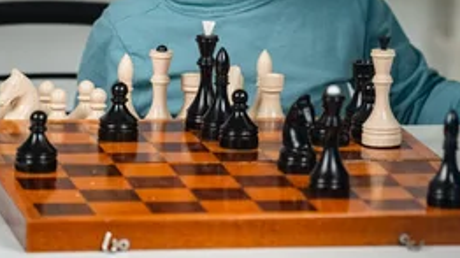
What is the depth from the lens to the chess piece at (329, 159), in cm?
218.7
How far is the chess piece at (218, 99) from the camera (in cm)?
233.4
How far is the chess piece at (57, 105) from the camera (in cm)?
240.5
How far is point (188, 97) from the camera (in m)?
2.447
